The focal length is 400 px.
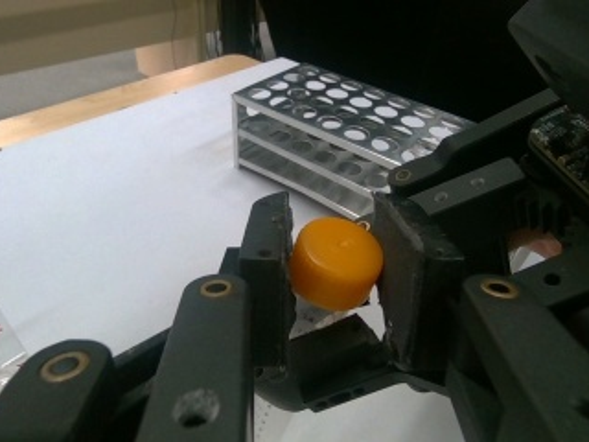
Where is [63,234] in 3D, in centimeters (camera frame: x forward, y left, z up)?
(29.1, 17.0, -1.0)

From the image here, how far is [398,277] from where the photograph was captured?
85 millimetres

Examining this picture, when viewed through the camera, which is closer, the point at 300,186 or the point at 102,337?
the point at 102,337

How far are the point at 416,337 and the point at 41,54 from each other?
1.647 meters

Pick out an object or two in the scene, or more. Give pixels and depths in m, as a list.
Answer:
- orange cap (337, 271): 0.088 m

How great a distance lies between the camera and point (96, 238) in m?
0.291

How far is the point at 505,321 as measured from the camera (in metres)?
0.062

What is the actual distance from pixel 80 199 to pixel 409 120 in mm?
271

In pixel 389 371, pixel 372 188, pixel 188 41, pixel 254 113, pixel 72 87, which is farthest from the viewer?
pixel 72 87

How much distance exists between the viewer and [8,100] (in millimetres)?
1858

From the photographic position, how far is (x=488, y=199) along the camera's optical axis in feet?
0.362

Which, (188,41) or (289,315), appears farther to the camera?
(188,41)

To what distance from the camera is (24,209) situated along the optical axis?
0.308 meters

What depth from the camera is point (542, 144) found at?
0.329ft

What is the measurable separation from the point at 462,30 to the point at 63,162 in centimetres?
93.6

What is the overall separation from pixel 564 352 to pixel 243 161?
1.073ft

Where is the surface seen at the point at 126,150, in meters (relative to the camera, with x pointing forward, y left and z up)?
(0.384, 0.163, 0.068)

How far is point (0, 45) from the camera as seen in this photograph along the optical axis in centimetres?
124.8
